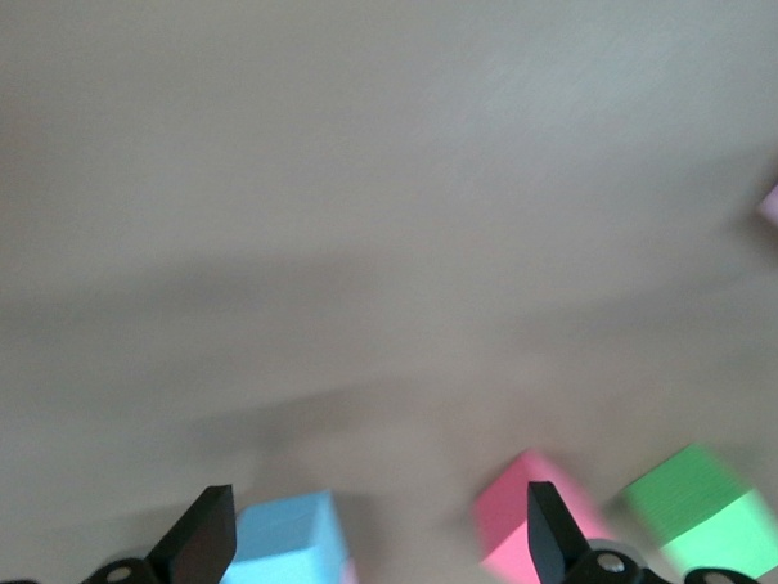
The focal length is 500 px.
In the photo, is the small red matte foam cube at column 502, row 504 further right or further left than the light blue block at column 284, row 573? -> Right
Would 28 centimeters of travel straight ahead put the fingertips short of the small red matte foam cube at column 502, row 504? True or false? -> False
